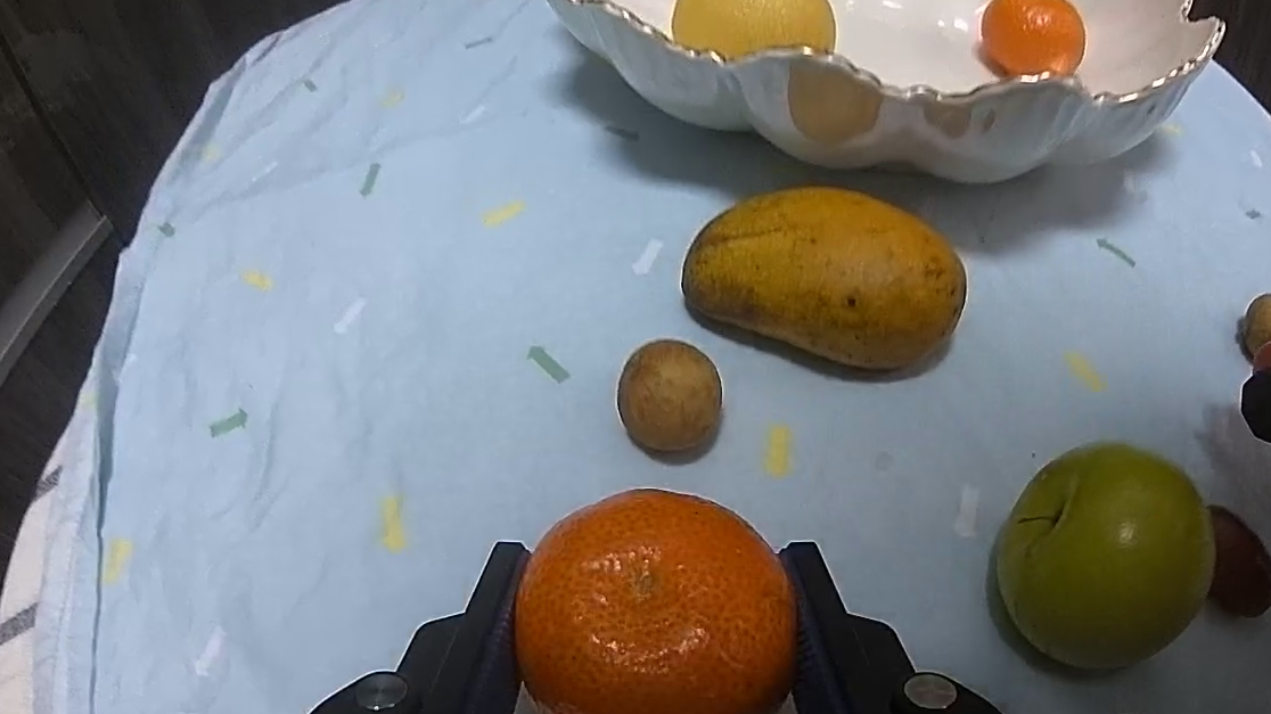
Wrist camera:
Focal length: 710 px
<question>Suppose the tangerine at (652, 602) and the mango-like yellow-brown fruit at (835, 273) were shifted, keeping their distances from the camera, so it looked straight through both. Which would be in front, the mango-like yellow-brown fruit at (835, 273) or the tangerine at (652, 602)?</question>
<answer>The tangerine.</answer>
<question>To remove the mango-like yellow-brown fruit at (835, 273) from the shot by discarding one half, left or right, which half goes?</question>
<answer>Right.</answer>
<question>With y measured upward from the image's bottom edge, is the y of the mango-like yellow-brown fruit at (835, 273) less than the y of the tangerine at (652, 602)?</question>
<answer>No.</answer>
